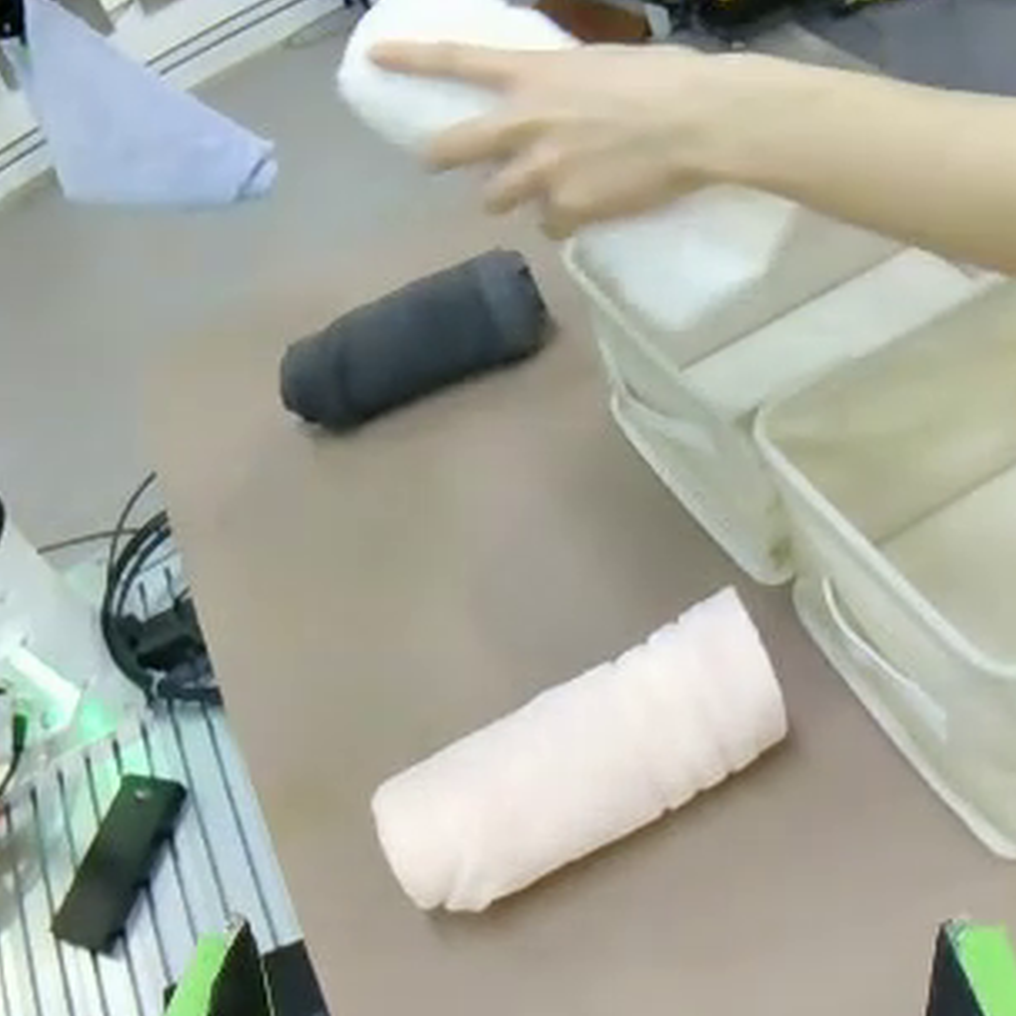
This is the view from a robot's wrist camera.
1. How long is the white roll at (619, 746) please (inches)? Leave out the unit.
8.3
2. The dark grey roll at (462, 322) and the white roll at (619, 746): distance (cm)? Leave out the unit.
41.3
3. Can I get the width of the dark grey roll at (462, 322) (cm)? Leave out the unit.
8.1
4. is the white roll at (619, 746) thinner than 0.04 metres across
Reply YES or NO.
NO
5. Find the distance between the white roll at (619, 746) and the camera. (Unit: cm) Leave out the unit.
59.1
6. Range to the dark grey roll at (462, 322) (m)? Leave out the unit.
0.875
